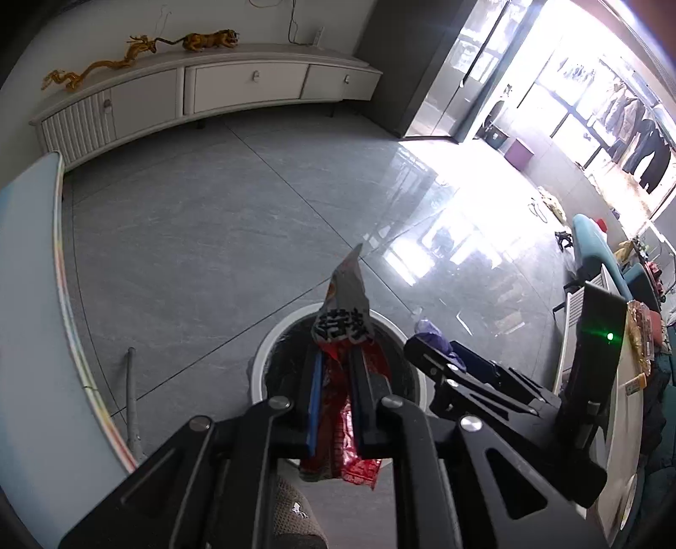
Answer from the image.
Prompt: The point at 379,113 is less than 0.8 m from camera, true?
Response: No

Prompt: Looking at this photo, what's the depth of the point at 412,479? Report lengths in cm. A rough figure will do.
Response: 5 cm

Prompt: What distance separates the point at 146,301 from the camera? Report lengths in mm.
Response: 527 mm

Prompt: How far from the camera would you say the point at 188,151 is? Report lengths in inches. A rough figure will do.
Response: 33 in

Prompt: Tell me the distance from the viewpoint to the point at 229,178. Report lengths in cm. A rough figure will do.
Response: 83 cm

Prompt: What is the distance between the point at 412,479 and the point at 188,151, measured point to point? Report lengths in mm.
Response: 1175 mm

